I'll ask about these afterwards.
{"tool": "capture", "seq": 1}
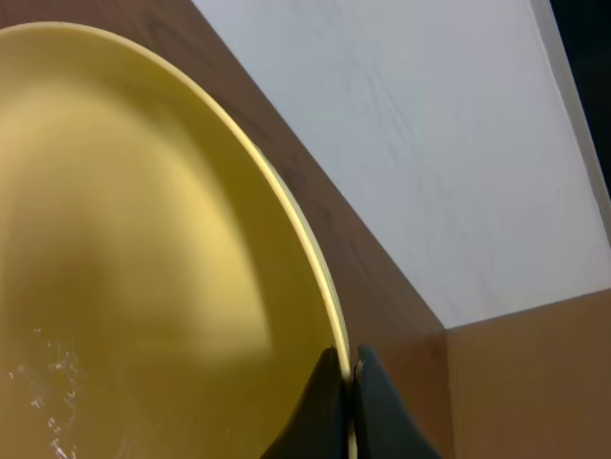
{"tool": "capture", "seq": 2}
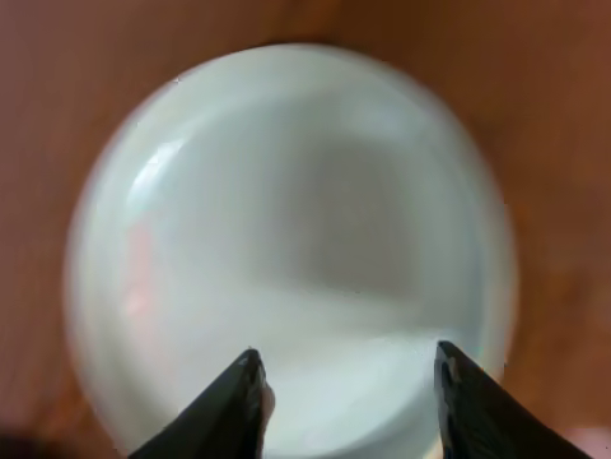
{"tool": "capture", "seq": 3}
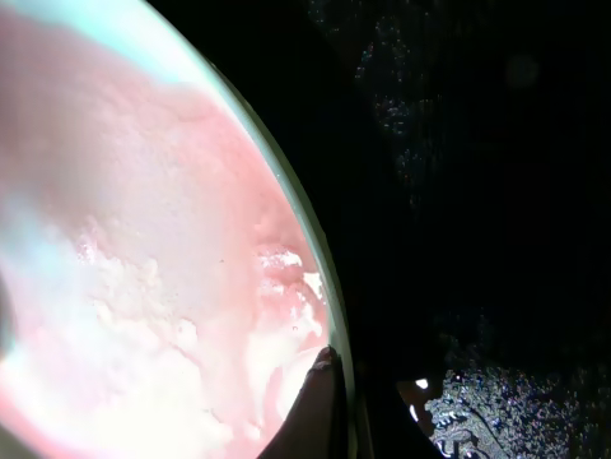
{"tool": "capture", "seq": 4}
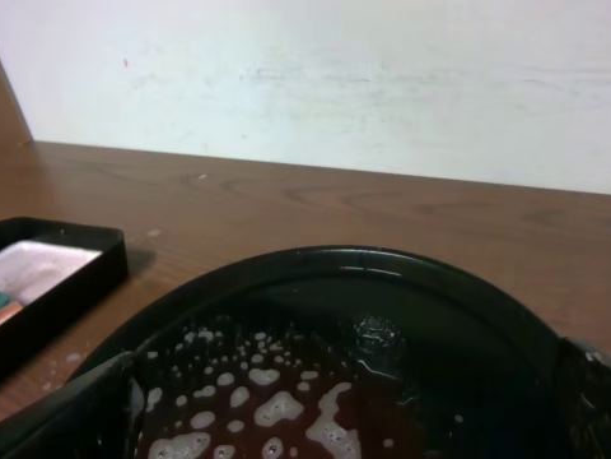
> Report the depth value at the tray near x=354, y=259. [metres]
0.409 meters
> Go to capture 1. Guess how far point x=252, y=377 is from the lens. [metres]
0.112 meters
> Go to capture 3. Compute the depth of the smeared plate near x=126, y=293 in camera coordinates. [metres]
0.121 meters
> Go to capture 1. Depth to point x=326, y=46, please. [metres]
0.533 meters
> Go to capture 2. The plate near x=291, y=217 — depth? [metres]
0.189 meters
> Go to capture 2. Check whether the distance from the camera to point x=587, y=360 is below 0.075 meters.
no
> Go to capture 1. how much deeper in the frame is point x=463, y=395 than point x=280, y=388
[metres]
0.676 meters
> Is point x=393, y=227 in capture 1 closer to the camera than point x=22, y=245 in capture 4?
no
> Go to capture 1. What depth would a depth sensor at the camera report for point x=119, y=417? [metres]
0.133 meters
